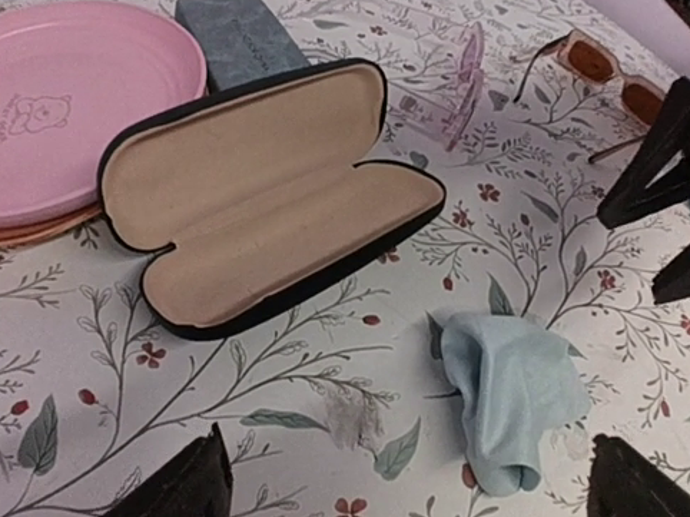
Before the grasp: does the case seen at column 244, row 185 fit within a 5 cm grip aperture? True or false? false
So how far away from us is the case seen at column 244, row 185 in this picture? Maybe 23 cm.
